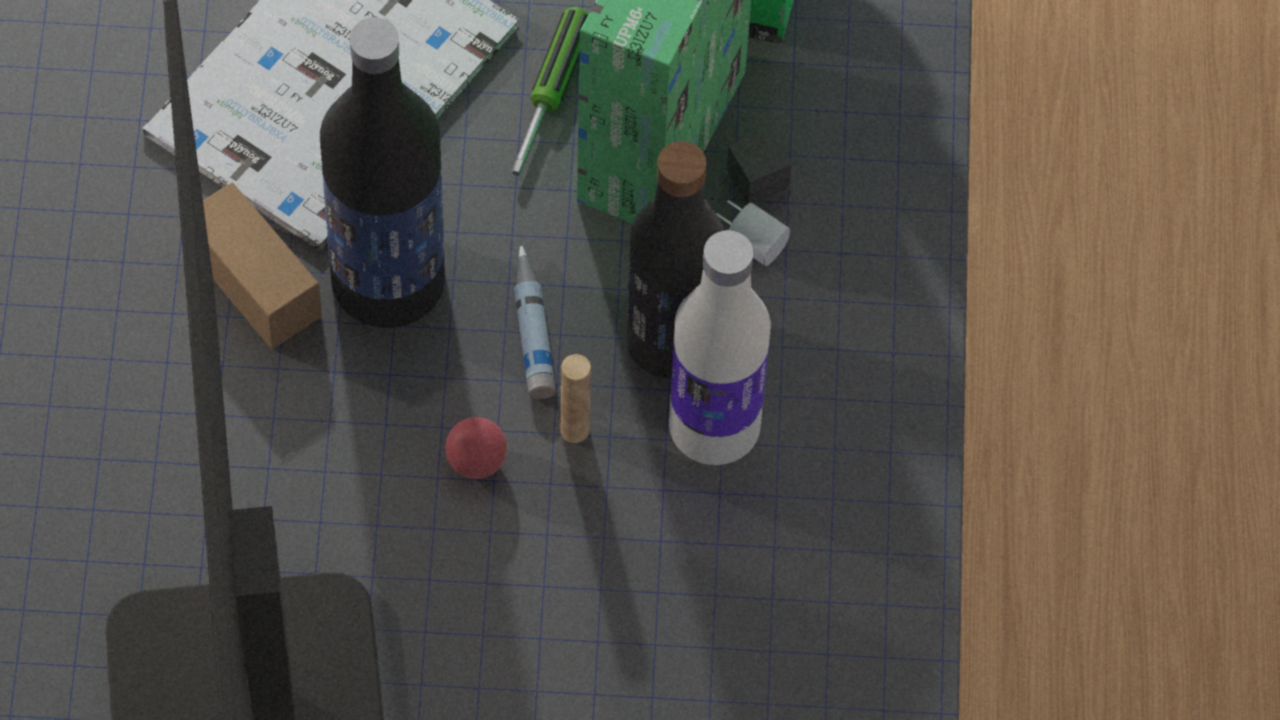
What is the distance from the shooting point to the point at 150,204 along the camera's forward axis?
2.997 m

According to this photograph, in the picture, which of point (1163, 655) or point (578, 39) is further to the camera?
point (1163, 655)

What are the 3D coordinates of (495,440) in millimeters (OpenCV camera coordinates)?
(-93, 52, 2880)

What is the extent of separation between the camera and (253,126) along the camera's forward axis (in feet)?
9.894

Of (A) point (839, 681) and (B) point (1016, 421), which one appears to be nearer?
(A) point (839, 681)

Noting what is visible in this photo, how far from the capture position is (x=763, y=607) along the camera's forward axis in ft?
9.410

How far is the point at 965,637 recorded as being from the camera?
365.8 cm

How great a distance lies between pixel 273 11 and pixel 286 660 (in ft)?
1.935

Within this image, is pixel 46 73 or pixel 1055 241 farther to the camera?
pixel 1055 241

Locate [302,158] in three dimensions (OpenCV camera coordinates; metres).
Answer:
(-0.227, -0.136, 3.005)

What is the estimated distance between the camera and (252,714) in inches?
110.81

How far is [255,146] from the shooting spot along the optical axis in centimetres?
300.9

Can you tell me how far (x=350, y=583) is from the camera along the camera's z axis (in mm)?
2859

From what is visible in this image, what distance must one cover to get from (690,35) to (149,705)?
54.4 centimetres

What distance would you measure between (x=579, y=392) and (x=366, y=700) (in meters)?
0.239

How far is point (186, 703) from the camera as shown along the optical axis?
110.91 inches

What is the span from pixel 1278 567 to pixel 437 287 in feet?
3.346

